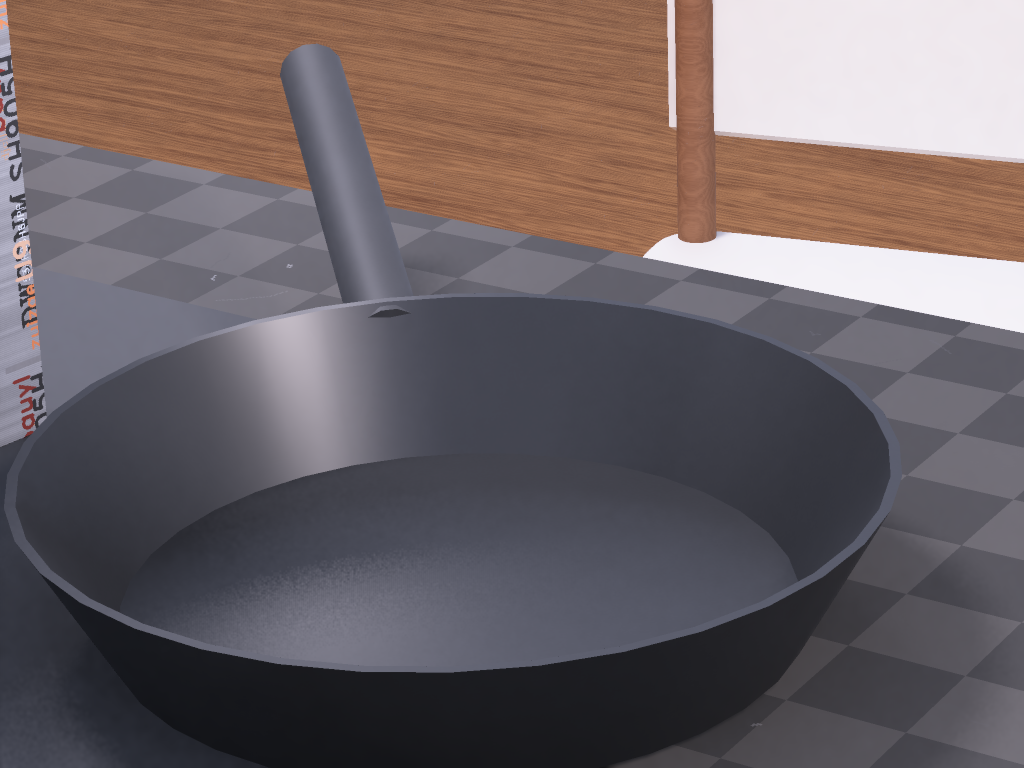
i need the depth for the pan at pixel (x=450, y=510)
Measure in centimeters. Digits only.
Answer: 94.3
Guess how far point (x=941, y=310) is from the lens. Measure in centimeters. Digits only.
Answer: 223.7
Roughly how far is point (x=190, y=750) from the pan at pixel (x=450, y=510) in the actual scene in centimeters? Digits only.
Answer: 14.3
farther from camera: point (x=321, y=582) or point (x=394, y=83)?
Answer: point (x=394, y=83)
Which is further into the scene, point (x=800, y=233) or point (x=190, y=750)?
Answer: point (x=800, y=233)
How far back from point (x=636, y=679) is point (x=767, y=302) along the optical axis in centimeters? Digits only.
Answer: 30.8
